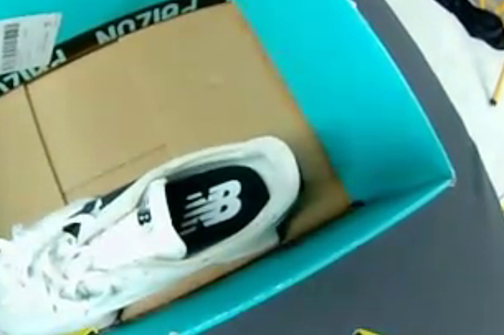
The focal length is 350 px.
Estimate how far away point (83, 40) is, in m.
0.306
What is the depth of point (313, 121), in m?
0.335
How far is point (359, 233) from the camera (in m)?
0.199
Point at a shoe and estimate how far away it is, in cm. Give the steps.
Position in the image: (142, 218)
Opposite edges: (121, 189), (158, 290)
Size in pixels = √((158 - 121)² + (290 - 189)²) = 108 px
Actual size ≈ 7.1 cm
Distance from the camera = focal length × actual size / size in pixels = 350 × 7.1 / 108 = 23.0 cm
